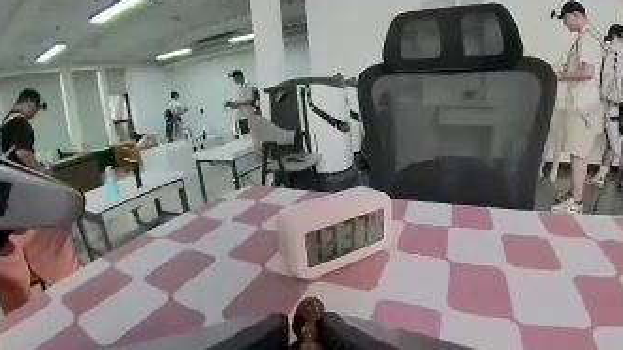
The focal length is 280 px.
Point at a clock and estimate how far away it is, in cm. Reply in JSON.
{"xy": [328, 232], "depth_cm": 31.1}
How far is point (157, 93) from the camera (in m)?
6.062
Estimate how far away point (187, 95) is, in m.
6.409
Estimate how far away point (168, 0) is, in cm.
372.6
